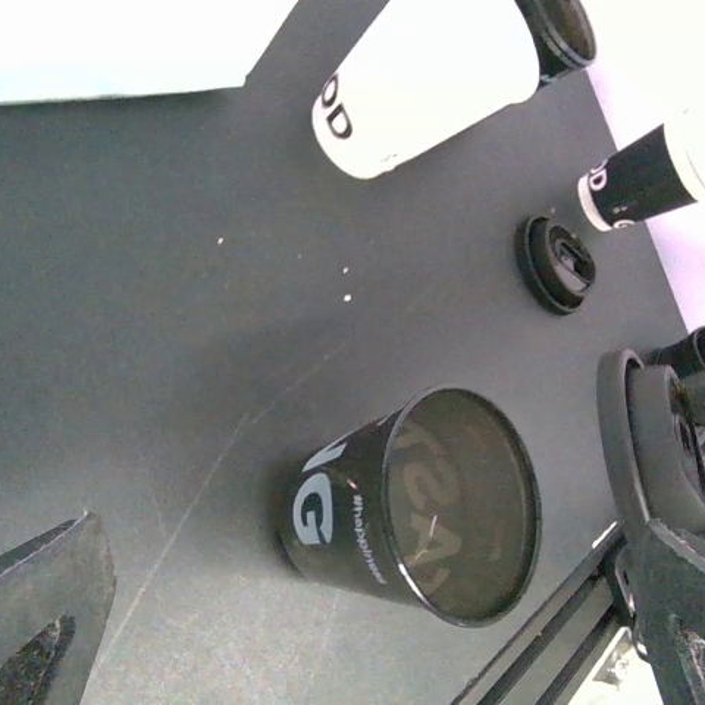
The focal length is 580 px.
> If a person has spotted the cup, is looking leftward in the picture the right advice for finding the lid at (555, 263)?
no
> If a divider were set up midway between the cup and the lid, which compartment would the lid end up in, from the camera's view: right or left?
right
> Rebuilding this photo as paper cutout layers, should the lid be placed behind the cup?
yes
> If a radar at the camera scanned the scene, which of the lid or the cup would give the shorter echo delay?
the cup
